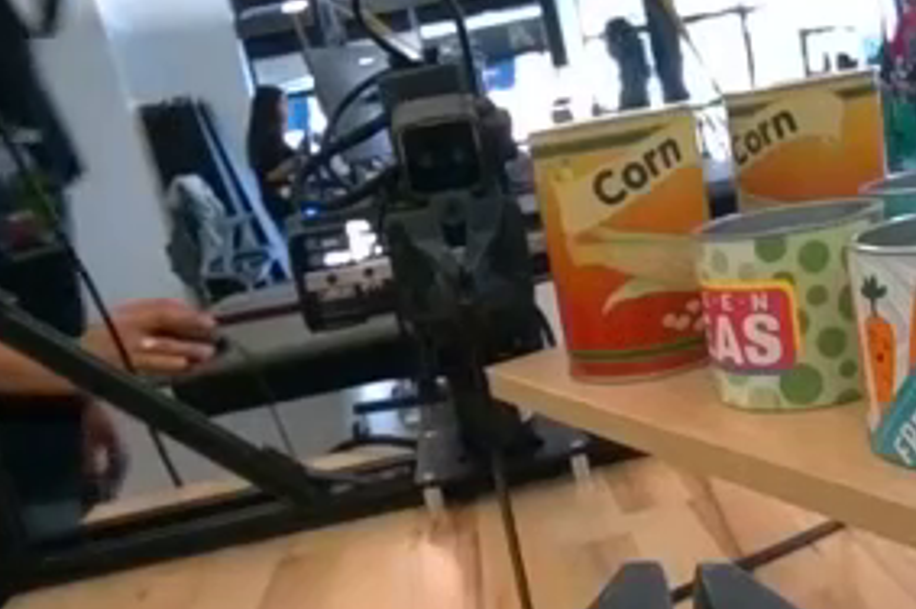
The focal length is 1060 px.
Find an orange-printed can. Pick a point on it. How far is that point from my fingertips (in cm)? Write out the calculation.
Where the fingertips would meet: pixel (693, 601), depth ≈ 10.9 cm
Orange-printed can: pixel (804, 124), depth ≈ 42.8 cm
Ahead = object depth - fingertip depth = 42.8 - 10.9 = 31.9 cm
Right of the fingertips ≈ 7.6 cm
Down from the fingertips ≈ -13.9 cm
Distance = √(ahead² + right² + down²) = √(31.9² + 7.6² + (-13.9)²) = 35.6 cm
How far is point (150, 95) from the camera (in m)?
4.636
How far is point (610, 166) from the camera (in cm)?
38.7
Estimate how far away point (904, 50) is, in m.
4.626
